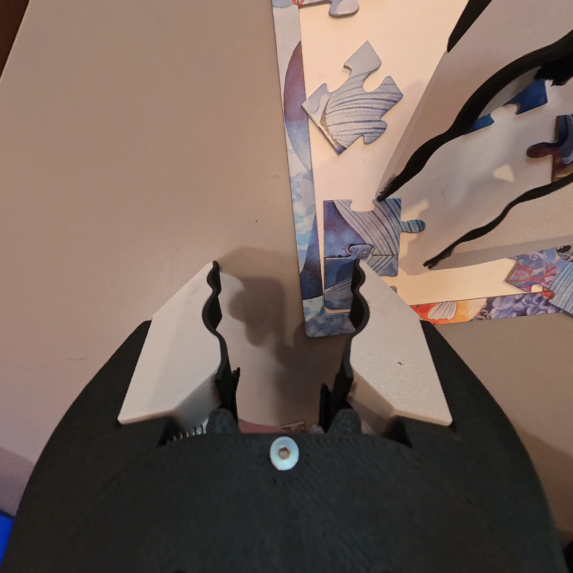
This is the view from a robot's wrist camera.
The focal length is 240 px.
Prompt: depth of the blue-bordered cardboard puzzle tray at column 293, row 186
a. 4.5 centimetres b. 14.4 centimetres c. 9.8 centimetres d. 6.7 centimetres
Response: b

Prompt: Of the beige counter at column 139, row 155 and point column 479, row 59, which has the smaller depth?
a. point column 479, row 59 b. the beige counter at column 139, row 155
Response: a

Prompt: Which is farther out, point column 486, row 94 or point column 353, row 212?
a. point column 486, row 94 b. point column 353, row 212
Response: b

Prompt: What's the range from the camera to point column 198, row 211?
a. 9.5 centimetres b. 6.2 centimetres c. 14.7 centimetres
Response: c

